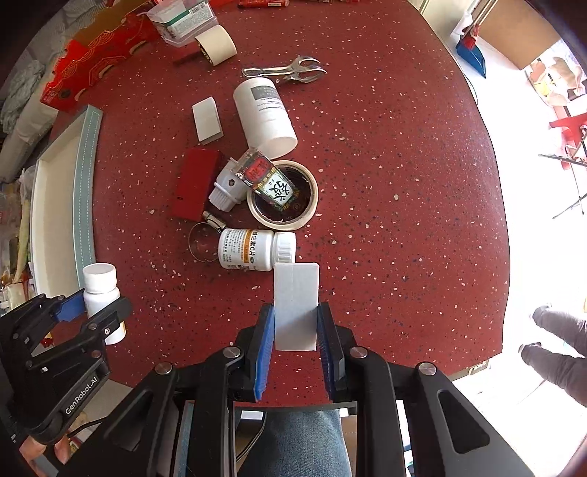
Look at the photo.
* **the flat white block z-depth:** 117 millimeters.
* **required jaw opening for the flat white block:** 23 millimeters.
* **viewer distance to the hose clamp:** 219 millimeters.
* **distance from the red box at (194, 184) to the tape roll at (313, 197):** 120 millimeters.
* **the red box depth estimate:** 206 millimeters.
